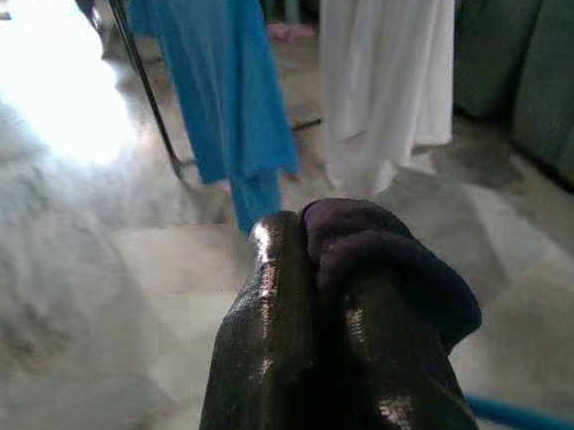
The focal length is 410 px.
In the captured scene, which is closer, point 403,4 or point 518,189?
point 403,4

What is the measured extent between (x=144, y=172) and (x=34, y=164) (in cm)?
36.5

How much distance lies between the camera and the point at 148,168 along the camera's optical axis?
1.182 metres

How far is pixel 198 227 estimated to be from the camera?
1006mm

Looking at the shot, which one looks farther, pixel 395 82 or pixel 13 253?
pixel 13 253

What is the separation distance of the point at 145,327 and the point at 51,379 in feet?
0.649

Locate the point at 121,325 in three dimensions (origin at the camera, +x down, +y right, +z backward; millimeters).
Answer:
(231, -345, -841)

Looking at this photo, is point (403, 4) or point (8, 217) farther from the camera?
point (8, 217)

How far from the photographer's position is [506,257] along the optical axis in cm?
89.7

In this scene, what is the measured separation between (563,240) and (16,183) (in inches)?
57.49

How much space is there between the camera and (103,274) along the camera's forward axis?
0.923 m

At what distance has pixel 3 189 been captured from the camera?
1.156m

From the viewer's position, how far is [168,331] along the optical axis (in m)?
0.827

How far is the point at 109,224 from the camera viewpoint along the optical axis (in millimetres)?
1031

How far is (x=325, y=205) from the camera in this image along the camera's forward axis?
0.274ft

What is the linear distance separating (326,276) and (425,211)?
0.990m

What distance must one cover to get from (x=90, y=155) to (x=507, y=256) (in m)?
1.192

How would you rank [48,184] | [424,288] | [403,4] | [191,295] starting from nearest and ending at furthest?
[424,288]
[403,4]
[191,295]
[48,184]

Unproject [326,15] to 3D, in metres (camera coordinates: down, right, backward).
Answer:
(-0.382, 0.076, -0.764)

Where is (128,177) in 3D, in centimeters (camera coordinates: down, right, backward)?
(-10.9, -45.8, -116.2)

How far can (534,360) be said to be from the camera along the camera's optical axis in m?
0.778

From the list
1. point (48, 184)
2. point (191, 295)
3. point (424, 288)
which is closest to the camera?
point (424, 288)

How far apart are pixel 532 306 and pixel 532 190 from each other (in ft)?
1.136
